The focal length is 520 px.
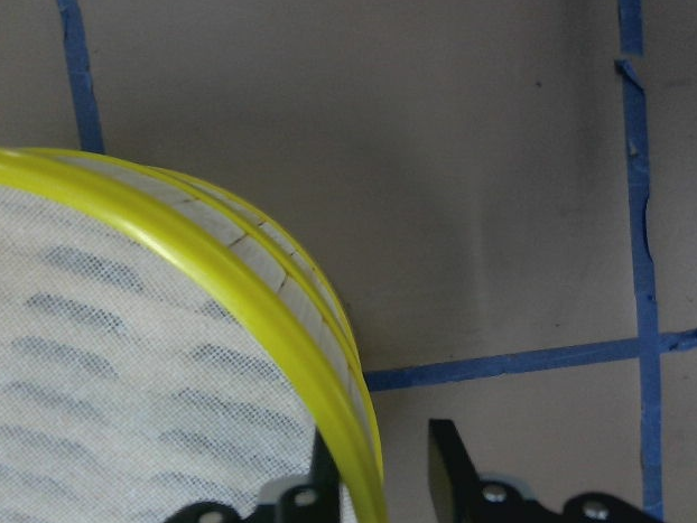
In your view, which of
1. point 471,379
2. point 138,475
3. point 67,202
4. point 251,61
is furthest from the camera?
point 471,379

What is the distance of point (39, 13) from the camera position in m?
0.221

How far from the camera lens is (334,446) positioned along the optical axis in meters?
0.138

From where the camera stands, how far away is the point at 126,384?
19.4 centimetres

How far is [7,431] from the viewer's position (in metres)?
0.197

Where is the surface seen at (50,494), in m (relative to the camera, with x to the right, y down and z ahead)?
(-0.113, 0.089, 0.197)

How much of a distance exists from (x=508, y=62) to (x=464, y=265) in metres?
0.091

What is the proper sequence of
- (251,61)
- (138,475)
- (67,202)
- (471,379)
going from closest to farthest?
(67,202), (138,475), (251,61), (471,379)

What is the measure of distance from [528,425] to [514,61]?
169 mm

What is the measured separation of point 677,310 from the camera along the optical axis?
24.5 cm

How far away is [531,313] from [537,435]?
0.199 feet

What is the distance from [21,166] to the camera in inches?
5.42

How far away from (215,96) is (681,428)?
27.0 centimetres

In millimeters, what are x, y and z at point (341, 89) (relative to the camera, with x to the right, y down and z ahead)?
(-3, -75, 228)

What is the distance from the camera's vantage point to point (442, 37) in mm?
226

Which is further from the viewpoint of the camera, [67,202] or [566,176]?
[566,176]

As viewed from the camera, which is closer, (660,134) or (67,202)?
(67,202)

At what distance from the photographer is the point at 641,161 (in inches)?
9.26

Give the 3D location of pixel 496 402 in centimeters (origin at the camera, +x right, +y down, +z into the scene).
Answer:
(7.1, 6.7, 24.9)

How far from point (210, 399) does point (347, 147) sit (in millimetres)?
120

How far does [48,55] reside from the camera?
22.3 centimetres

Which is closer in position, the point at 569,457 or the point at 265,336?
the point at 265,336

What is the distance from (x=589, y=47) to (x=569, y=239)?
0.084m
